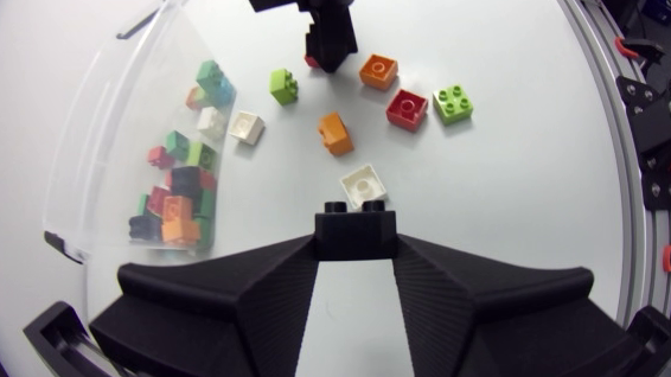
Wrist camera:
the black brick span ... 3.2 centimetres
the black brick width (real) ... 1.9 centimetres
